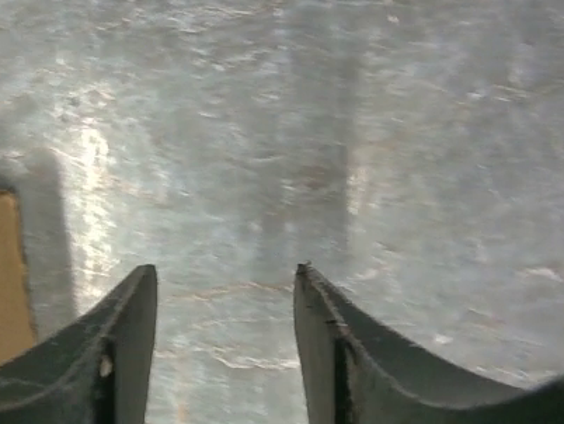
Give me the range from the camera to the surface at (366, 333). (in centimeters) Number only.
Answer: 9.9
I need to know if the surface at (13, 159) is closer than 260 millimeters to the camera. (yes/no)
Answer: yes
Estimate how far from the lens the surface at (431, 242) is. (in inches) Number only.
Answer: 8.0
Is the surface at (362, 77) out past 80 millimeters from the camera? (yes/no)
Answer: yes
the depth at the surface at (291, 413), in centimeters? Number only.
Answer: 22.1
